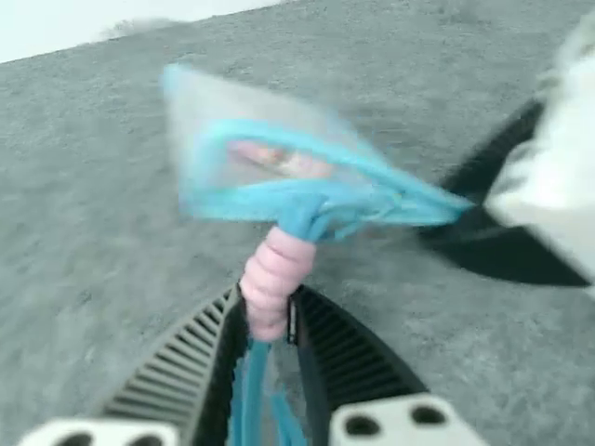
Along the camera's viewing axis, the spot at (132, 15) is 348 mm out.
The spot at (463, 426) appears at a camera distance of 71 mm.
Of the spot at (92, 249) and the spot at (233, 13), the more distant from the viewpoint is the spot at (233, 13).
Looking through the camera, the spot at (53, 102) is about 302 mm away.
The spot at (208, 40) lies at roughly 333 mm from the camera.
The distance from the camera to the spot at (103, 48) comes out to 332 mm.
